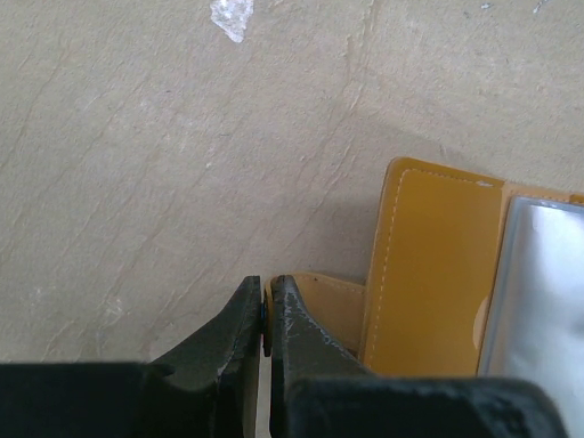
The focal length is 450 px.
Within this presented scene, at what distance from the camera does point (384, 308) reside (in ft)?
0.414

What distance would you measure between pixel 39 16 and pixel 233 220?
0.107 metres

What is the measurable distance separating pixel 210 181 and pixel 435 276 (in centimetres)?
9.1

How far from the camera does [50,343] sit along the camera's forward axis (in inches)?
6.92

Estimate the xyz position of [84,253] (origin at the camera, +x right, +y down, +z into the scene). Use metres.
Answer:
(-0.081, 0.014, 0.173)

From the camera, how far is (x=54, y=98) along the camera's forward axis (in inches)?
6.64

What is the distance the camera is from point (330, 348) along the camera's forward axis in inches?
3.39

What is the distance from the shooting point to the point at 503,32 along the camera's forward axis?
17.0cm

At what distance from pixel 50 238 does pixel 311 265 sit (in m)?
0.103

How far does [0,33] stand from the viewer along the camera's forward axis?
0.166 meters

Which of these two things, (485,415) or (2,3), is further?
(2,3)

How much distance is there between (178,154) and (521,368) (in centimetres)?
15.4

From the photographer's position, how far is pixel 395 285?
0.126 meters

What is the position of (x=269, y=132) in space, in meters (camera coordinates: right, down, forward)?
(-0.009, -0.033, 0.171)

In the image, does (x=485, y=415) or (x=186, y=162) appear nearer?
(x=485, y=415)

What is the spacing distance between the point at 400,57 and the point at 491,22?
0.125 ft

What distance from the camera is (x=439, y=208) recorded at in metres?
0.126

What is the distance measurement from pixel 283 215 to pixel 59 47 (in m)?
0.107

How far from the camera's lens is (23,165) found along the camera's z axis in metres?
0.170

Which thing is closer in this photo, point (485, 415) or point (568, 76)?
point (485, 415)

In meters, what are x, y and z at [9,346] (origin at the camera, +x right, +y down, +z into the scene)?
(-0.112, 0.050, 0.175)
